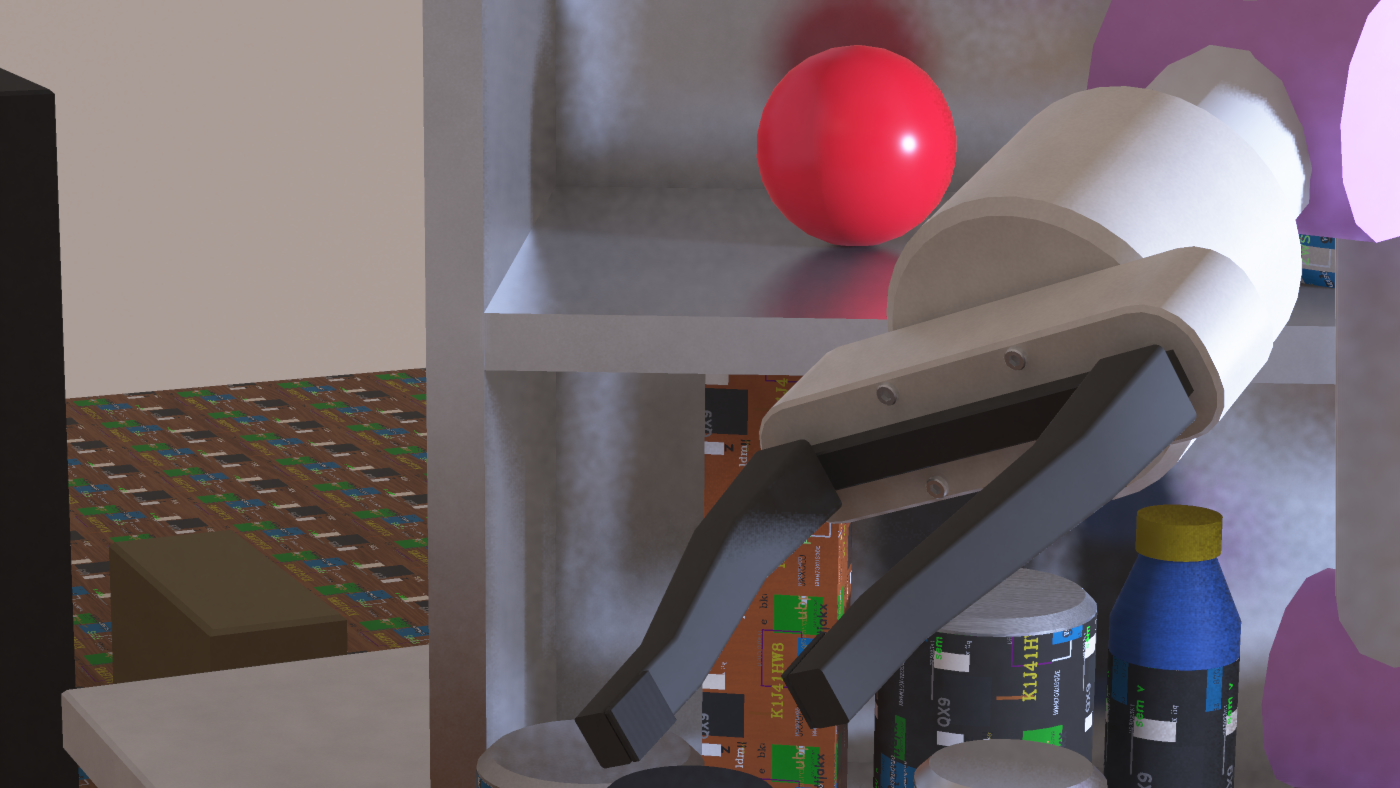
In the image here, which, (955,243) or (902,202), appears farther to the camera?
(902,202)

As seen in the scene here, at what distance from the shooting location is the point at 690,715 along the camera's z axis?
3.985 ft

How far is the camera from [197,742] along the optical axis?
1.29 metres

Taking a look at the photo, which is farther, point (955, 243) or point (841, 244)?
point (841, 244)

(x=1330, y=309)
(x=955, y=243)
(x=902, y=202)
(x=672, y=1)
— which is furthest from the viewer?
(x=672, y=1)

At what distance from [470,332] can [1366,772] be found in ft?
0.94

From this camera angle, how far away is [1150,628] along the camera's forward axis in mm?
1091

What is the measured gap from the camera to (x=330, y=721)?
4.326ft

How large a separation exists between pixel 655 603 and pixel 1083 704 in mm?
220

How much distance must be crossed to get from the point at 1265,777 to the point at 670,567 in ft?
0.80

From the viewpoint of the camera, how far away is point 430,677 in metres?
0.95

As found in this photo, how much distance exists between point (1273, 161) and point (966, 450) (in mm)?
119

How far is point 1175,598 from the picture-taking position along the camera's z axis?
1090 millimetres

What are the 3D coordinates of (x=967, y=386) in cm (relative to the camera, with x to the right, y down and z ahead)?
(5.5, -0.2, 64.3)

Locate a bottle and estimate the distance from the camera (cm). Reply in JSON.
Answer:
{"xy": [1173, 658], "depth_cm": 108.9}

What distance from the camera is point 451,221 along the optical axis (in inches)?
36.11

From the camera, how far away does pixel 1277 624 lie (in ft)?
3.93

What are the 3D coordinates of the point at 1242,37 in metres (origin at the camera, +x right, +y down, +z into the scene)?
(0.128, -0.084, 0.735)
